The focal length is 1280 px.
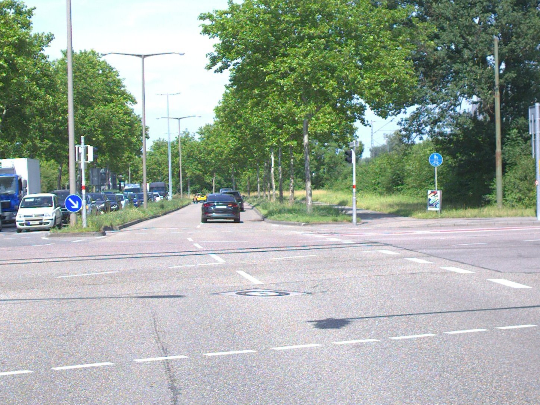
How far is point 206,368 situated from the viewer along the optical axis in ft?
33.6

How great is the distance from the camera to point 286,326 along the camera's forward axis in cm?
1314

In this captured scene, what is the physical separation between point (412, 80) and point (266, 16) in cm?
730

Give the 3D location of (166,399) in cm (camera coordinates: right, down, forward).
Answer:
(-71, 134, 882)

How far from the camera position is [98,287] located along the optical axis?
1822cm

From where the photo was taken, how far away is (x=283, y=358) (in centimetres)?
1085

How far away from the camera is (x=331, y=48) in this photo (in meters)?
55.5

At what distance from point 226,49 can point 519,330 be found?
155 ft

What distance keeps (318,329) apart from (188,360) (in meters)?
2.50

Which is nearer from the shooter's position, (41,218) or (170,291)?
(170,291)

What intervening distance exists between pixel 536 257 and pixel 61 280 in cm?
998

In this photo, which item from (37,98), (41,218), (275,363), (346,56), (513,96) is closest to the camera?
(275,363)

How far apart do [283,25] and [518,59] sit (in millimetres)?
15223

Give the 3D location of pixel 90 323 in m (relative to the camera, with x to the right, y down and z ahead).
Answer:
(-1.89, 1.26, 13.45)

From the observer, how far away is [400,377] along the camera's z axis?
9821 mm

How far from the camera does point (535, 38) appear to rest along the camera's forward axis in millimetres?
67979

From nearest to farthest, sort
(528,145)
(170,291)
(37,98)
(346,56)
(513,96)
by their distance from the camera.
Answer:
(170,291), (346,56), (528,145), (513,96), (37,98)

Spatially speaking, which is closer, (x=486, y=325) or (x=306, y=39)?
(x=486, y=325)

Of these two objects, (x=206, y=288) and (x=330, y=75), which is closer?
(x=206, y=288)

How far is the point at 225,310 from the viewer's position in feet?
48.6

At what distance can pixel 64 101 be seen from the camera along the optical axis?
77.8 metres

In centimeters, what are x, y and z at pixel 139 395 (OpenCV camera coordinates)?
(-92, 135, 899)

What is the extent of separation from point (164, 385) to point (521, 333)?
15.1ft
